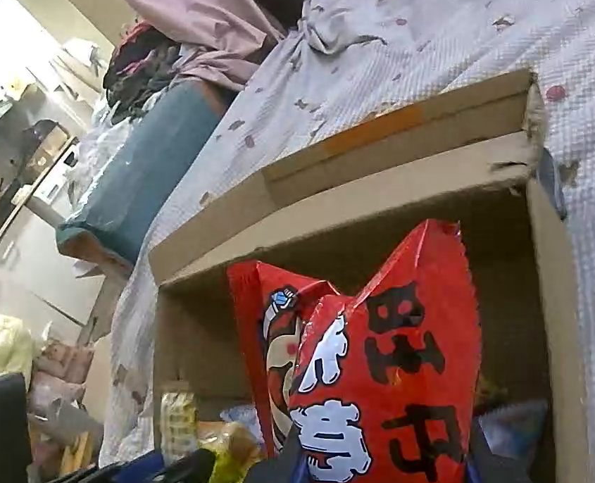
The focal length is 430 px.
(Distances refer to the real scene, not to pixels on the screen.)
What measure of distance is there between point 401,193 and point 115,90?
96.4 cm

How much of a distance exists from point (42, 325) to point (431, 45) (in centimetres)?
246.3

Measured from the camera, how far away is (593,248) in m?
0.26

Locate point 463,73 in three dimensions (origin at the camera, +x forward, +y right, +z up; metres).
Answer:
(0.490, 0.196, 0.219)

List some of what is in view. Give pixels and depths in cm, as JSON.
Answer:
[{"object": "red snack bag", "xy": [396, 381], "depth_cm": 8.6}]

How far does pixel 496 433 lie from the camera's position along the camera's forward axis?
19.1 centimetres

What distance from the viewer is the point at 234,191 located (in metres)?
0.43

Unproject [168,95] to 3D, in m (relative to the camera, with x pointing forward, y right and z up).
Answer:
(0.831, -0.271, 0.302)

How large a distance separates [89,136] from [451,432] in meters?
1.13

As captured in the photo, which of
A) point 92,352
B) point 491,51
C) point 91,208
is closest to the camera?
point 491,51

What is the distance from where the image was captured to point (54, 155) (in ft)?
8.79

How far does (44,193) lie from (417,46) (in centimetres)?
259.8

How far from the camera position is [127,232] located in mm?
606

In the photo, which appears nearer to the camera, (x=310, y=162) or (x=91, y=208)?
(x=310, y=162)

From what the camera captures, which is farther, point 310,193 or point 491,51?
point 491,51

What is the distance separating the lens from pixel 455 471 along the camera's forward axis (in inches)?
3.10

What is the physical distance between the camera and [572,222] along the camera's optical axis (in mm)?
286

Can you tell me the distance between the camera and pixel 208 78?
899 millimetres
